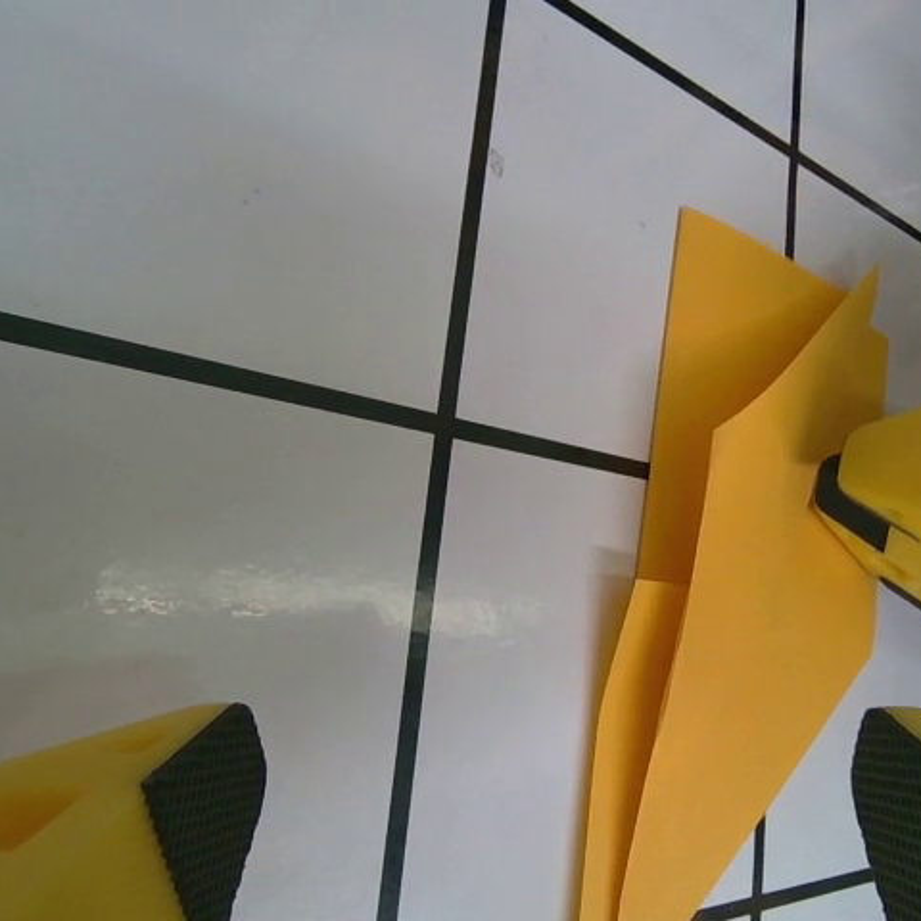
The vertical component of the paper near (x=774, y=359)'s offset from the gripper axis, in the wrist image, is 0.7 centimetres up.
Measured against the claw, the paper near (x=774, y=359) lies right.
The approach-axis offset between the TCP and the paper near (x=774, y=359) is 12.6 centimetres.
